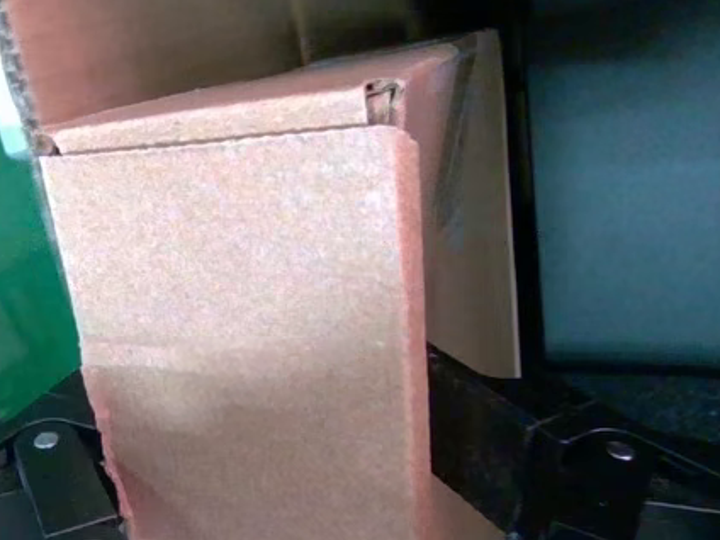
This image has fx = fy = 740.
> At what distance from the camera does the spot at pixel (189, 537) appear? [cm] Use a full sentence.
The depth at the spot at pixel (189, 537) is 13.2 cm.
> Pick the farther one: the spot at pixel (600, 204) or the spot at pixel (104, 354). Use a full sentence.
Of the pair the spot at pixel (600, 204) and the spot at pixel (104, 354), the one farther out is the spot at pixel (600, 204).
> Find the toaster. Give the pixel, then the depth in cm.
This image doesn't seem to have a toaster in it.
